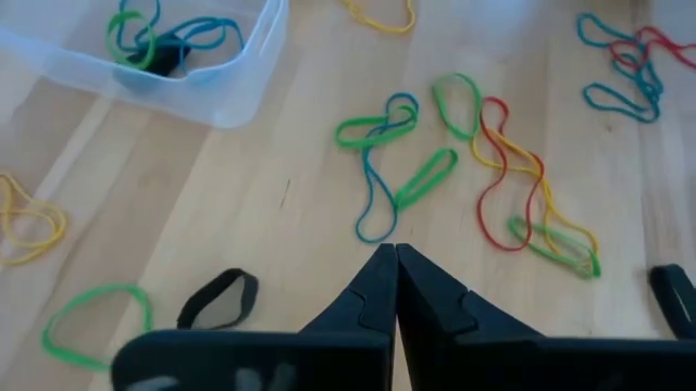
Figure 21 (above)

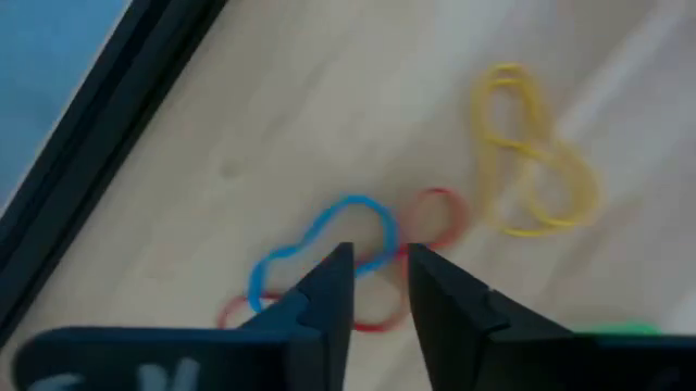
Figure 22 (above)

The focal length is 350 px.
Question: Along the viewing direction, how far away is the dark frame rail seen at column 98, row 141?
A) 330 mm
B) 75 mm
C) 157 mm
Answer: C)

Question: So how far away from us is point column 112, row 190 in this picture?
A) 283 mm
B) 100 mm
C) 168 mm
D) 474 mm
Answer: C)

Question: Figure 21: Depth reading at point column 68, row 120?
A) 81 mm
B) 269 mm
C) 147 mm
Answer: B)

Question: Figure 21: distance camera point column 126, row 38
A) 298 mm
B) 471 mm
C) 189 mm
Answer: A)

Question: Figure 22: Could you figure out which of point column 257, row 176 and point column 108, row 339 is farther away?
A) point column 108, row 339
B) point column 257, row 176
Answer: B)

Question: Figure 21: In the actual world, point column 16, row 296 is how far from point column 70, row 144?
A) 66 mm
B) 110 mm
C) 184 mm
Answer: B)

